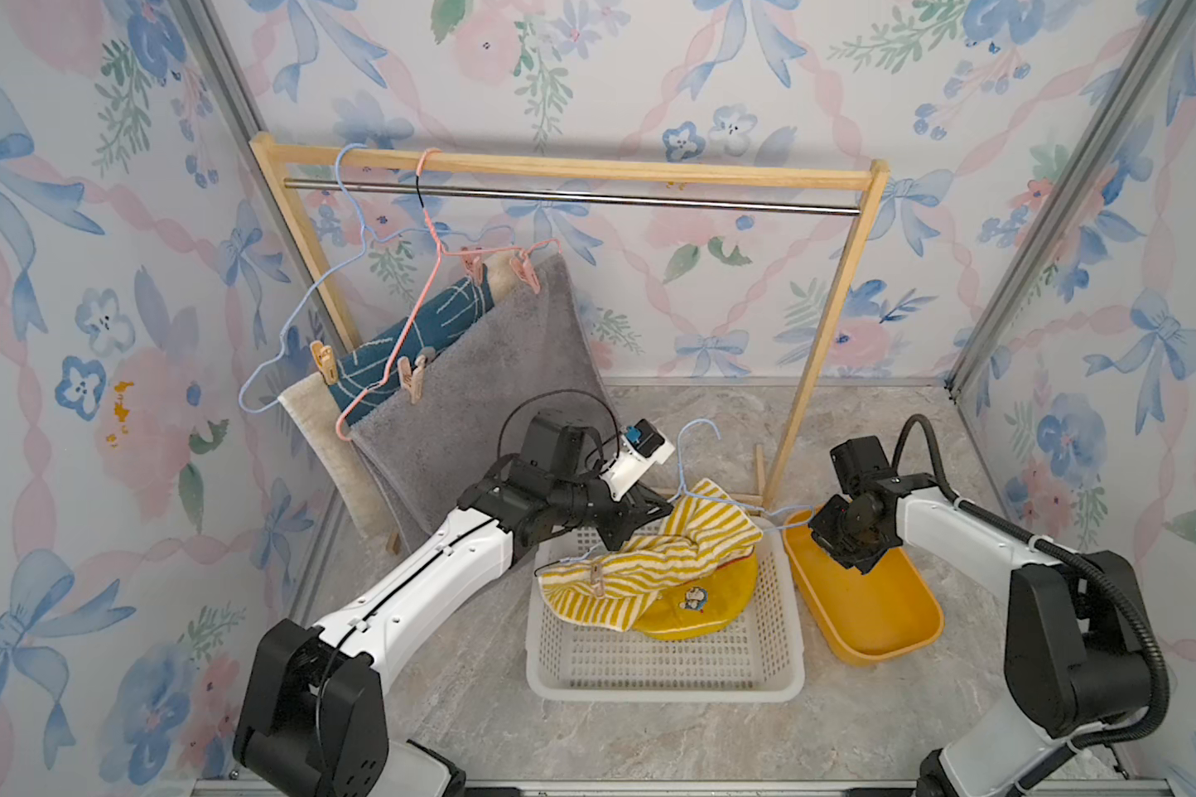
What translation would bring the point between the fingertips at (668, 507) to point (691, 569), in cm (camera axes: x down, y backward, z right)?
8.3, -2.1, 3.1
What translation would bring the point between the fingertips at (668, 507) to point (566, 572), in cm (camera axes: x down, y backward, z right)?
8.6, -1.1, -13.2
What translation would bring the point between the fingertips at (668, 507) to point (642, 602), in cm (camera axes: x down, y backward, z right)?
14.0, -7.1, -3.2
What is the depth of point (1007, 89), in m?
0.851
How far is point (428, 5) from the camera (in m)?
0.779
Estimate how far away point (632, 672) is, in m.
0.867
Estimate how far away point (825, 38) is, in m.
0.814
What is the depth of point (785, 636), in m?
0.820
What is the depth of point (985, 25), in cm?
79.5
